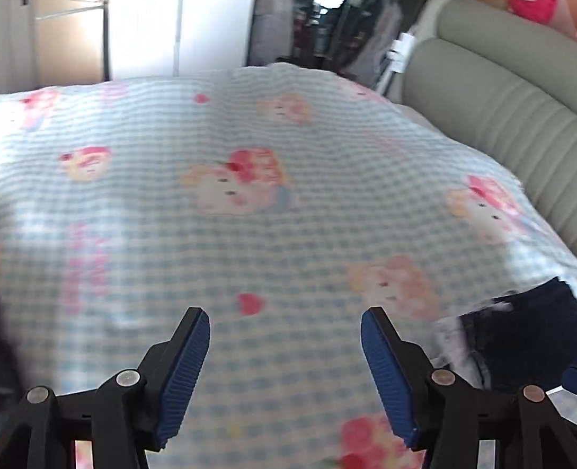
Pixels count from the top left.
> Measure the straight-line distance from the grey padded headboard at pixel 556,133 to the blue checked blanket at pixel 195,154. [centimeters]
90.1 cm
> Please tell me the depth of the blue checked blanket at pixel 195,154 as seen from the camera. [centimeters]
63.3 cm
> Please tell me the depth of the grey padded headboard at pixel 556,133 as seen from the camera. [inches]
24.1 in
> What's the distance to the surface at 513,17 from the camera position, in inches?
27.9 in
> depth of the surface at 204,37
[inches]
59.7 in
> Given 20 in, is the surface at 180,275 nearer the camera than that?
yes
